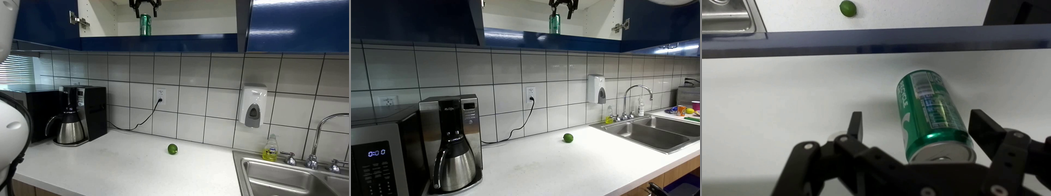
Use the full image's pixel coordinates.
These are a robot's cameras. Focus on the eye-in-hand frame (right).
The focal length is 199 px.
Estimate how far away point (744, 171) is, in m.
0.327
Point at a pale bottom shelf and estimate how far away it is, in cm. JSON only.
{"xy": [792, 95], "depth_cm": 23.9}
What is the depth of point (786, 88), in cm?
23.4
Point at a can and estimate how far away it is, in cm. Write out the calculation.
Position in the image: (924, 108)
Opposite edges: (900, 123), (959, 114)
Apparent size = sqrt((959 - 900)**2 + (123 - 114)**2) = 60 px
Actual size ~ 5.4 cm
Distance from the camera = focal length * actual size / apparent size = 199 * 5.4 / 60 = 17.9 cm
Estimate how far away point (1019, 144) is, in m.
0.106
